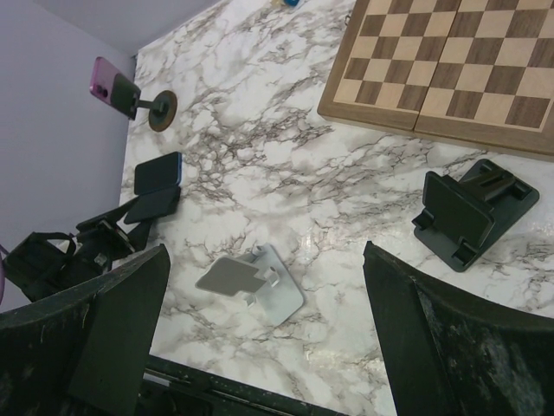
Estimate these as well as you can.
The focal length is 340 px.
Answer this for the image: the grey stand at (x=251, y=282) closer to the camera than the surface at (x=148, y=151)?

yep

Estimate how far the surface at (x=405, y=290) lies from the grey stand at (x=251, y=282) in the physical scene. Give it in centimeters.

Roughly 37.7 cm.

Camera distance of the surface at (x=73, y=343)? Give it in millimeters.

The depth is 83 mm.

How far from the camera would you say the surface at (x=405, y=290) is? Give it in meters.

Depth: 0.097 m.

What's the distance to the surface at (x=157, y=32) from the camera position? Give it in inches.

Close to 31.6 in.

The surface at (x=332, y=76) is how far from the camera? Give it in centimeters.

It's 47.7 cm away.

